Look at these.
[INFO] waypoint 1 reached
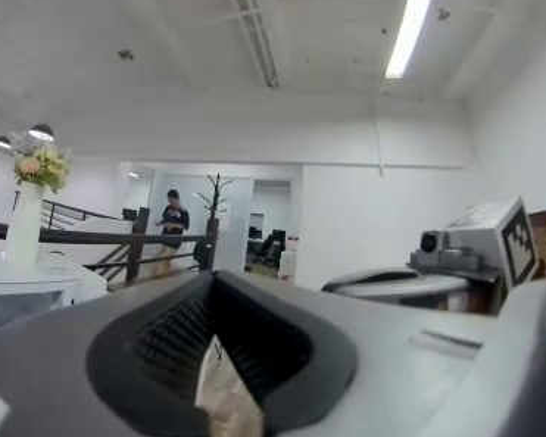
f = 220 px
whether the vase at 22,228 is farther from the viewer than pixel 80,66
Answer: no
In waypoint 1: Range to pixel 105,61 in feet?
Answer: approximately 7.3 feet
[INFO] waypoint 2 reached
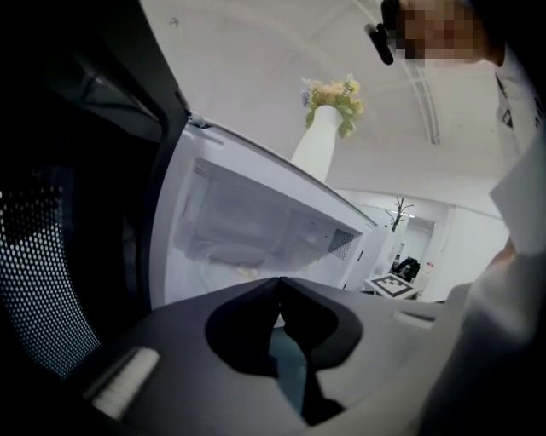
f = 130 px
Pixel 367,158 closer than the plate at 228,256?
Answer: no
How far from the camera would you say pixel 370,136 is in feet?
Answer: approximately 8.1 feet
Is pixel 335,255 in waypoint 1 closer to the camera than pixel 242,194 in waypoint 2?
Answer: no
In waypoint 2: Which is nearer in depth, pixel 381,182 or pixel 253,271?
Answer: pixel 253,271
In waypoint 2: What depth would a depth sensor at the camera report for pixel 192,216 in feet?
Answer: approximately 1.0 feet
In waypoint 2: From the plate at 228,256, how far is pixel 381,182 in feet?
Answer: approximately 10.7 feet
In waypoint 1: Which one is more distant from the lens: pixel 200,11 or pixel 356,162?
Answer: pixel 356,162
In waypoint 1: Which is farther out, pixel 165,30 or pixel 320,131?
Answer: pixel 320,131
